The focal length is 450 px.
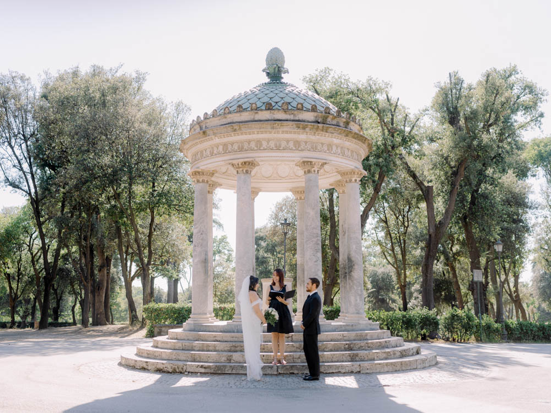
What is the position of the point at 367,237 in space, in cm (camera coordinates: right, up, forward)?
(840, -288, 4091)

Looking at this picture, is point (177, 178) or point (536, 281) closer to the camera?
point (177, 178)

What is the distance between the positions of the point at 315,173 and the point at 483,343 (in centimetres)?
1477

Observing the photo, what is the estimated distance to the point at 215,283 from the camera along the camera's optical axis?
54.3 m

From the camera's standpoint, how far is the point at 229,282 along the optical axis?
179ft

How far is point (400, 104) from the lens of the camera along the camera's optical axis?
29646 millimetres

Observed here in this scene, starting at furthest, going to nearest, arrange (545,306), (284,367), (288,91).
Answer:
(545,306) → (288,91) → (284,367)

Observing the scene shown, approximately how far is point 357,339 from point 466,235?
2155 centimetres

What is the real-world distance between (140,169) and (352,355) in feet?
68.1

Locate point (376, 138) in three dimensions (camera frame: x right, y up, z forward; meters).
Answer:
(6.12, 4.12, 26.89)

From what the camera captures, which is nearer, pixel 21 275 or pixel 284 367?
pixel 284 367

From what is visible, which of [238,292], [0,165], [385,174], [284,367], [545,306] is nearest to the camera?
[284,367]

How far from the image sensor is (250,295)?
10328mm

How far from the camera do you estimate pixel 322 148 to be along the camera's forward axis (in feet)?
48.7

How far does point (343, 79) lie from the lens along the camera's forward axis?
28.6m

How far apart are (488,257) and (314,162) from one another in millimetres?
28419

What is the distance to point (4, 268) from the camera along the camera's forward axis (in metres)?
46.8

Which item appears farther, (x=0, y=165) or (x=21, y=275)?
(x=21, y=275)

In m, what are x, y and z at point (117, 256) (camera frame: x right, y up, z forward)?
(-16.98, -5.33, 47.86)

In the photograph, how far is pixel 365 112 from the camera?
28.4 meters

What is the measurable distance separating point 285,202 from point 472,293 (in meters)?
20.1

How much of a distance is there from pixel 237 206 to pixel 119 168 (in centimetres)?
1608

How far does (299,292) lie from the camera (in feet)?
56.0
